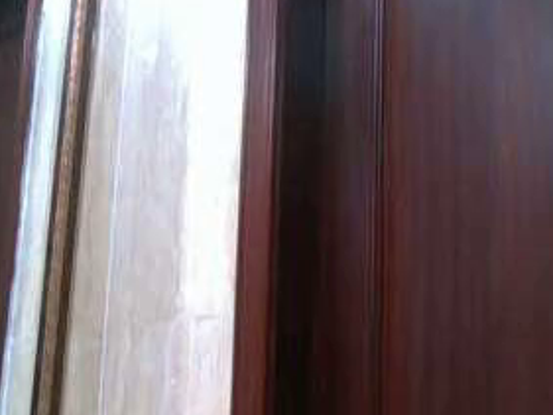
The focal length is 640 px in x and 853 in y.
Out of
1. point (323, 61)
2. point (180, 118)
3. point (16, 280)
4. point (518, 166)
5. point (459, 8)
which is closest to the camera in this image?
point (518, 166)

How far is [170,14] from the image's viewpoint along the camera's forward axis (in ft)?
4.65

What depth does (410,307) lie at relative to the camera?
3.302 feet

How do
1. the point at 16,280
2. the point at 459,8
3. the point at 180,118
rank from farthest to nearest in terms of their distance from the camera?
the point at 16,280 → the point at 180,118 → the point at 459,8

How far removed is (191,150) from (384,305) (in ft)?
1.53

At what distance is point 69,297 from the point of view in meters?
1.30

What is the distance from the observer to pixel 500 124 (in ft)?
3.13

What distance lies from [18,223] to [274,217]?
0.82 metres

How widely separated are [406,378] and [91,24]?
32.94 inches

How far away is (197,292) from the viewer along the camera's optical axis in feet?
3.97

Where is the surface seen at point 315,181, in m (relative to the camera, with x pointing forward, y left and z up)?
(1.166, -0.074, 0.035)

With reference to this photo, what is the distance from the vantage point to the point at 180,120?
52.67 inches

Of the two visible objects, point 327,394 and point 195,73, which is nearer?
point 327,394

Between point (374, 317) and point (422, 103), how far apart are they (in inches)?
11.01

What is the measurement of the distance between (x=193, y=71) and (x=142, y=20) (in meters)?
0.21

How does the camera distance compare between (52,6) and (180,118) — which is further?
(52,6)

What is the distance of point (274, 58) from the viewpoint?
1141 mm

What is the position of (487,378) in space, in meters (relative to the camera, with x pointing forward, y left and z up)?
(0.894, -0.306, -0.186)

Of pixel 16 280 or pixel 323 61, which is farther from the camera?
pixel 16 280

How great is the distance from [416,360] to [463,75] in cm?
35.2

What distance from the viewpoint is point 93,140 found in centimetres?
139.6

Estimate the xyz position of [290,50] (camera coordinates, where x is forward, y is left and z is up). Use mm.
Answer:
(1164, -30, 207)

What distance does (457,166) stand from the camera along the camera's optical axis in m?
0.99
